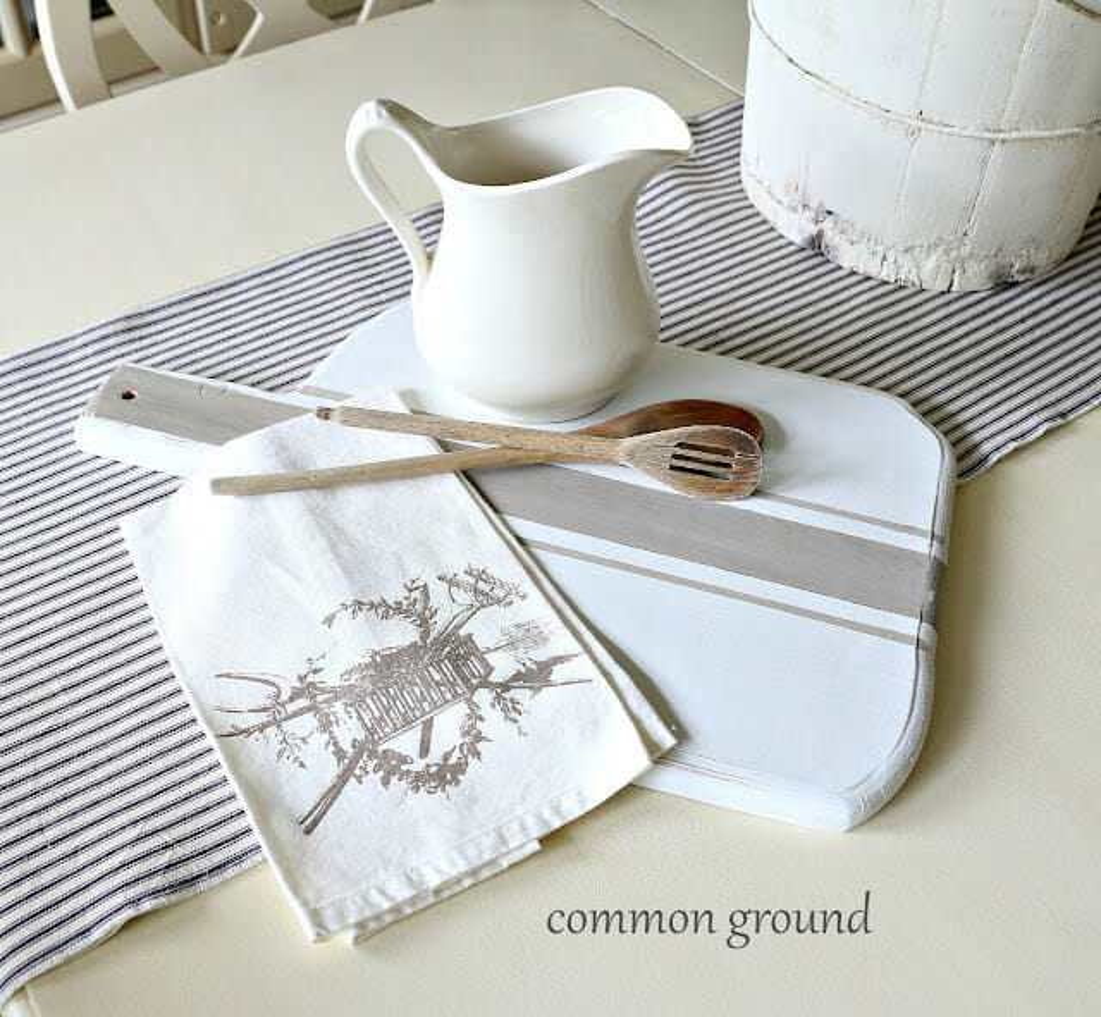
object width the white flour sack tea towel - 25.6 centimeters
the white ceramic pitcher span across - 17.0 centimeters
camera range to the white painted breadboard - 104.1 centimeters
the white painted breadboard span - 46.4 centimeters
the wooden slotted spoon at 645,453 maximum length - 30.4 centimeters
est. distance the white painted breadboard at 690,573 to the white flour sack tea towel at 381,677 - 18.0 centimeters
